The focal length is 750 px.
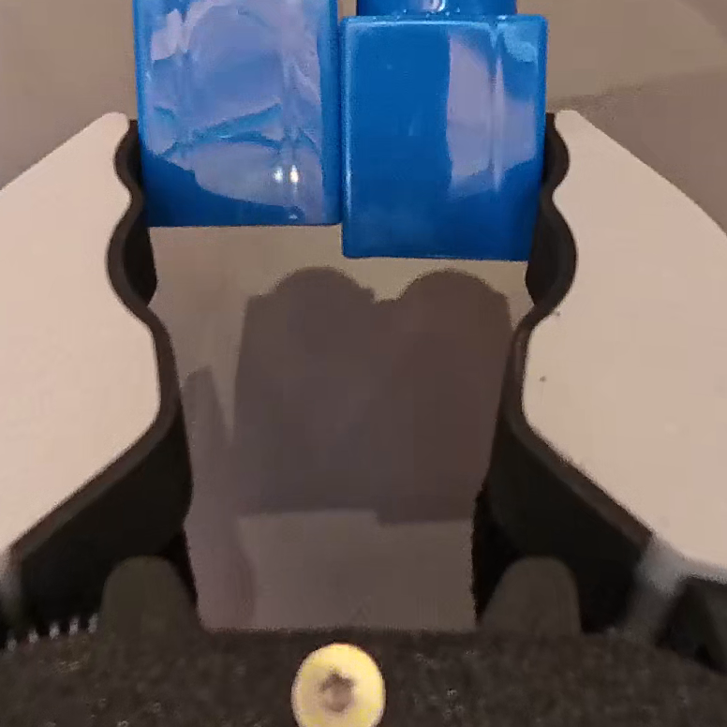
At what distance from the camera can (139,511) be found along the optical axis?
0.076 meters

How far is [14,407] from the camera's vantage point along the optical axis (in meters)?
0.076

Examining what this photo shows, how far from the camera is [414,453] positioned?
17.9cm

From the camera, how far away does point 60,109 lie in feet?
0.692

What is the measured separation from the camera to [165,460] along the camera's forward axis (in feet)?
0.247

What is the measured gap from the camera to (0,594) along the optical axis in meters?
0.066

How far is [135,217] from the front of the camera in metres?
0.097

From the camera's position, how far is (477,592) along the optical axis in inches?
6.73

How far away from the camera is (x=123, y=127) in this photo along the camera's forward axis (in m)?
0.111
